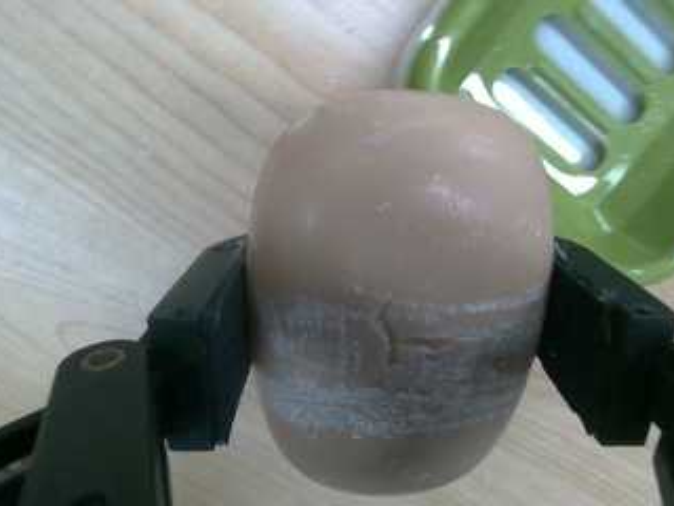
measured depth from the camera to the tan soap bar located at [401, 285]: 7.0 centimetres
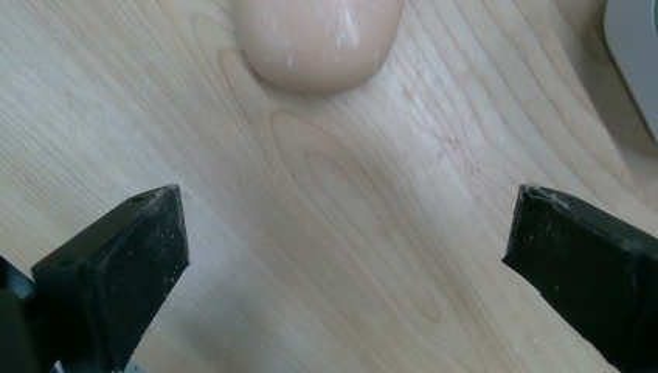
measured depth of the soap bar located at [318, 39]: 11.2 centimetres
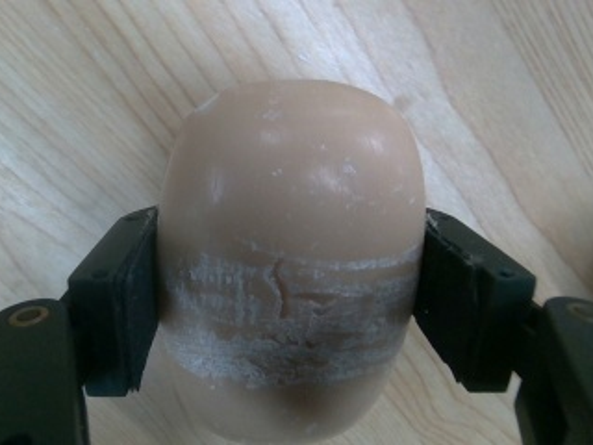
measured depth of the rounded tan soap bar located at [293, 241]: 6.8 centimetres
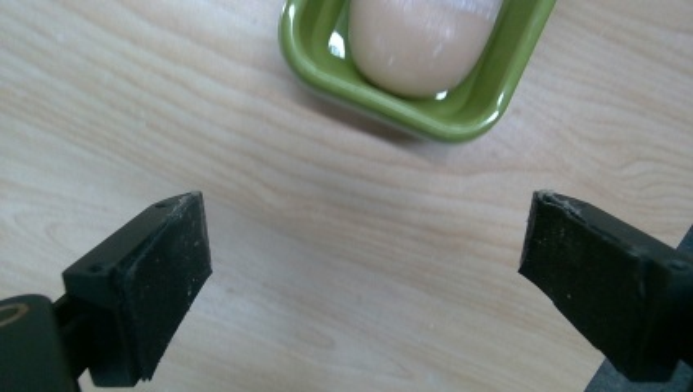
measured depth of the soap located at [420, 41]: 13.1 centimetres
